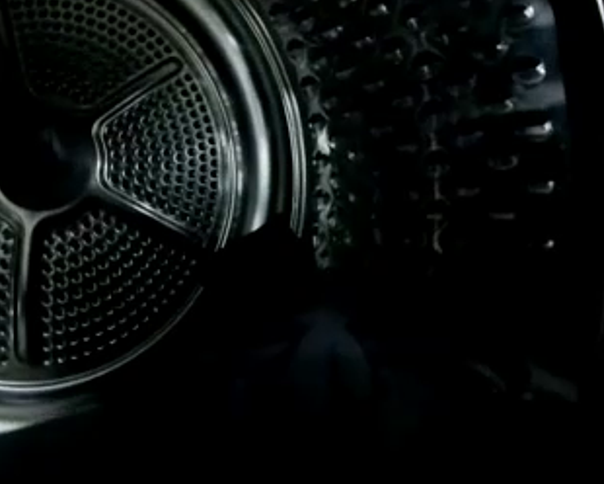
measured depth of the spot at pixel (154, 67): 28.0 centimeters
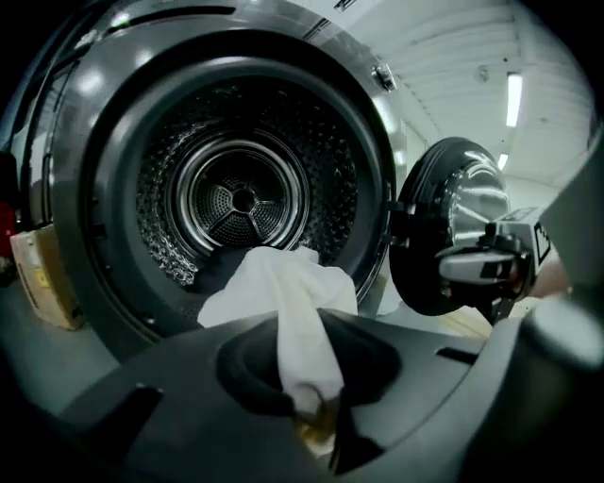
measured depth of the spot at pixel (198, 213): 48.6 centimeters
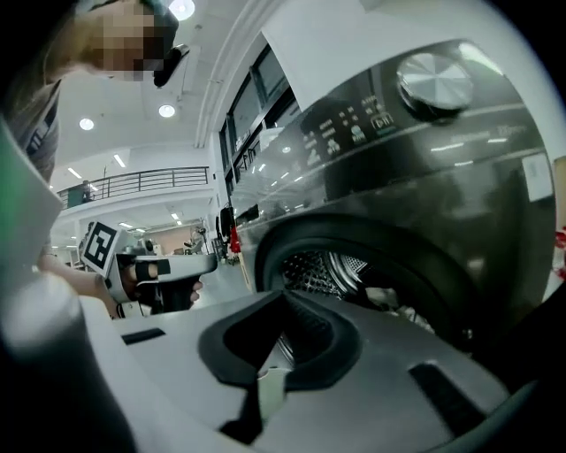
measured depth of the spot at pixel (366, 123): 9.5 centimeters
